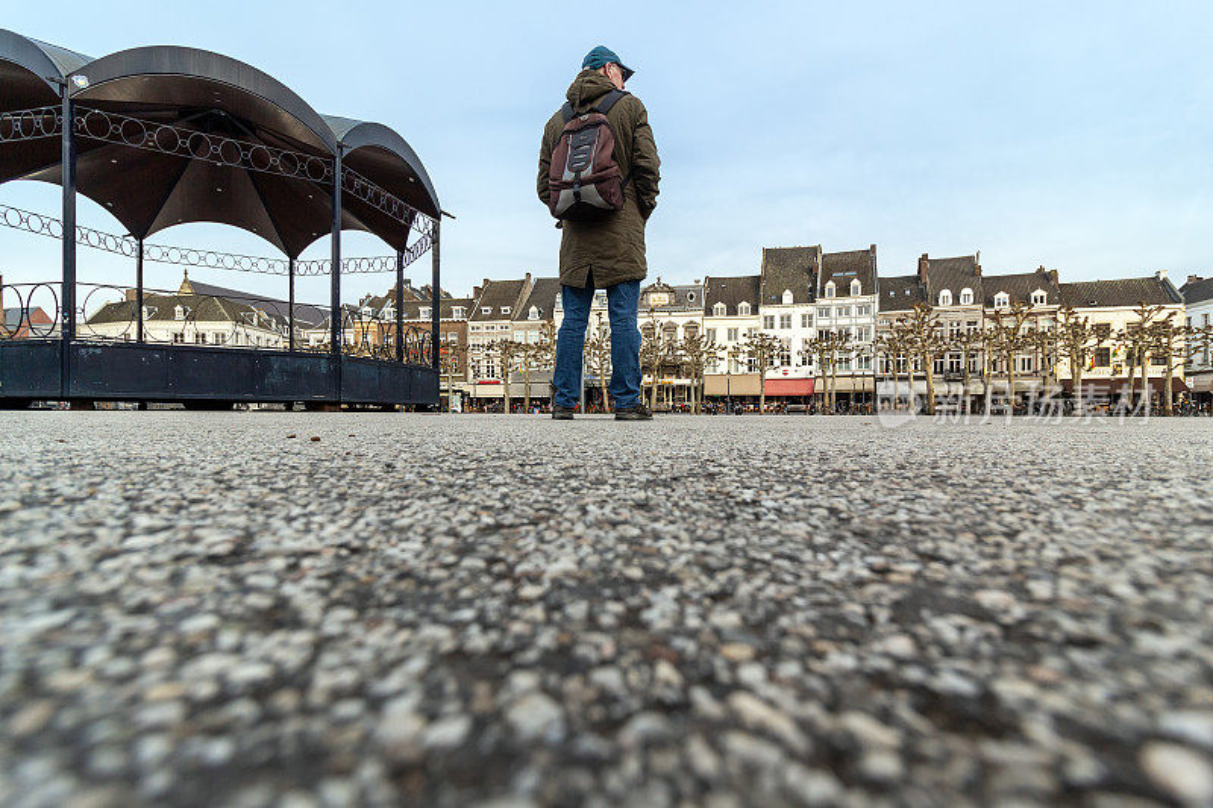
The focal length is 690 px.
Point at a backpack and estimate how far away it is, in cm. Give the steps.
Pixel: (586, 164)
Edge pixels: (578, 219), (604, 96)
Apparent size = √((604 − 578)² + (219 − 96)²) = 126 px
Physical size ≈ 52.9 cm
Distance from the camera = focal length × physical size / apparent size = 690 × 52.9 / 126 = 289.7 cm
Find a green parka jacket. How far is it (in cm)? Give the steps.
Pixel: (619, 228)
Edge pixels: (605, 287), (608, 79)
Apparent size = √((608 − 605)² + (287 − 79)²) = 208 px
Physical size ≈ 91.0 cm
Distance from the camera = focal length × physical size / apparent size = 690 × 91.0 / 208 = 301.9 cm
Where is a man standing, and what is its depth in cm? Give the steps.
Pixel: (602, 231)
Edge pixels: (599, 46), (617, 419)
Apparent size = √((617 − 599)² + (419 − 46)²) = 373 px
Physical size ≈ 165.0 cm
Distance from the camera = focal length × physical size / apparent size = 690 × 165.0 / 373 = 305.2 cm
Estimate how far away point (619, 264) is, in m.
2.988
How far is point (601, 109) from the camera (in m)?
2.965
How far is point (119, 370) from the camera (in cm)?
405.3
